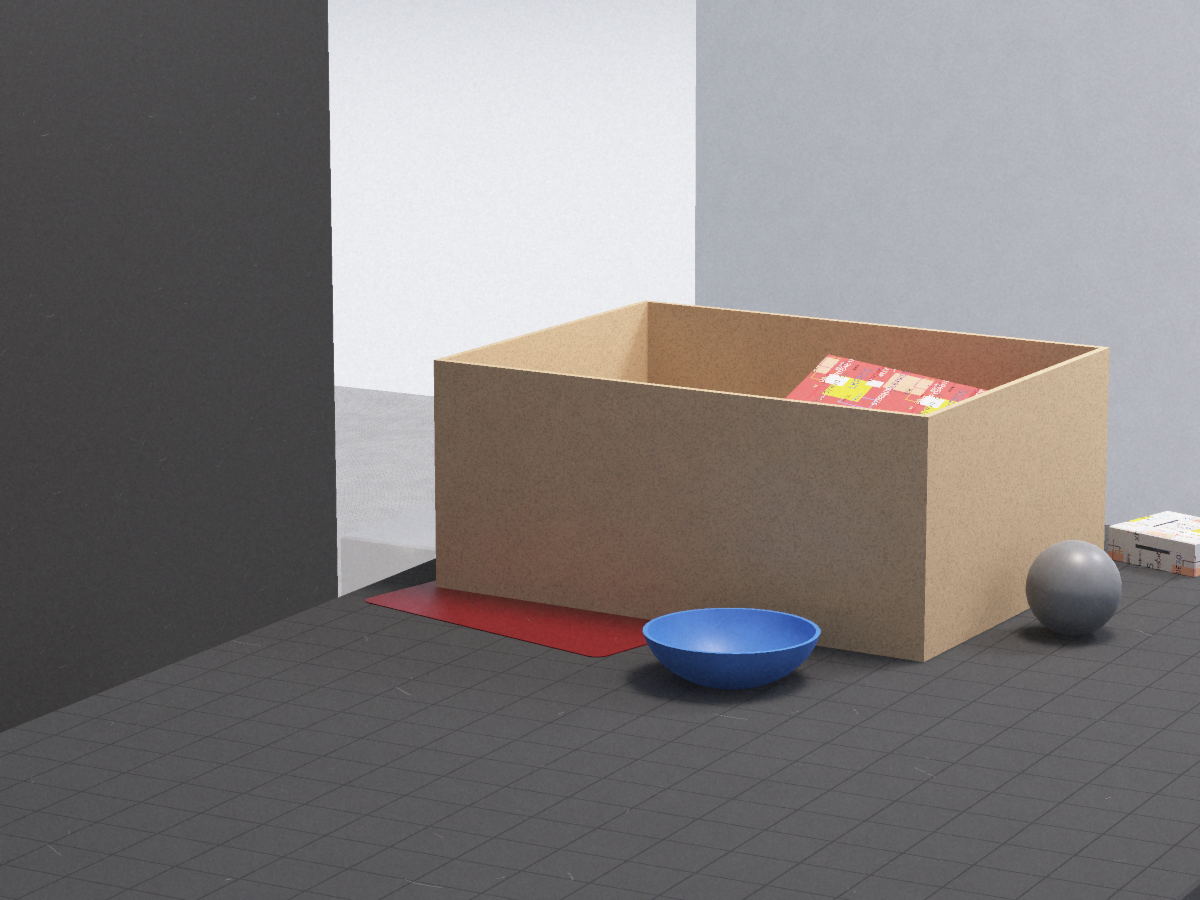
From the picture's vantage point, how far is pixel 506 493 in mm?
2605

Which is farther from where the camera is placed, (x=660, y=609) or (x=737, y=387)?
(x=737, y=387)

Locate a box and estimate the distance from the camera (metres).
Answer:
(1158, 543), 2.698 metres

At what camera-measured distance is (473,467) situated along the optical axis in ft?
8.58

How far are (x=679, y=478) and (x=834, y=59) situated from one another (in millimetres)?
5021

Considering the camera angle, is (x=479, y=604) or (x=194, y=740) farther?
(x=479, y=604)

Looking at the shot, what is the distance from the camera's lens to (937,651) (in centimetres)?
246.5

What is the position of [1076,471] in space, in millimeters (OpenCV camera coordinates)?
(349, 16, 2635)

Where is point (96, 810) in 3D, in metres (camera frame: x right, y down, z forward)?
(-0.298, 0.213, 2.133)

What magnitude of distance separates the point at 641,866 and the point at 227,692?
17.62 inches

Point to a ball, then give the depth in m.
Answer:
(1073, 587), 2.482 m

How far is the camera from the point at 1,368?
2.78 metres

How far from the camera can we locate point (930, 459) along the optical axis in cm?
242.3

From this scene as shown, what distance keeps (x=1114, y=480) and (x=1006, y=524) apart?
431.5cm

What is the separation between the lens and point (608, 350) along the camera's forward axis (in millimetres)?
2816

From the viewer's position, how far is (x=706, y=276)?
7.99 m

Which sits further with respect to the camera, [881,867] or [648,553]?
[648,553]

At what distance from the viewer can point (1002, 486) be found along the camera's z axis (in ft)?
8.29

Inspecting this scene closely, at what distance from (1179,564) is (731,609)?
0.41m
